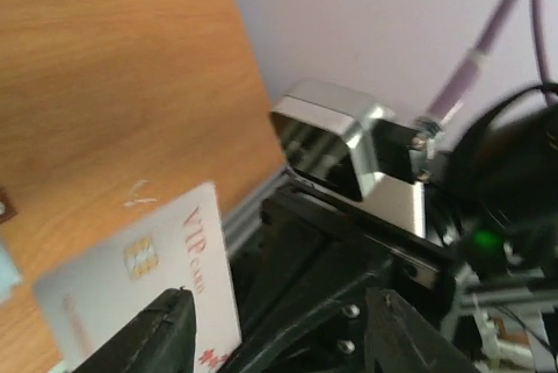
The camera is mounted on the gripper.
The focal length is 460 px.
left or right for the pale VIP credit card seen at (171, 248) left
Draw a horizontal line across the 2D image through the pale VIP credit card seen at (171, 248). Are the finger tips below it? yes
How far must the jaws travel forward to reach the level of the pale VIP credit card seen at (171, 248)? 1.1 in
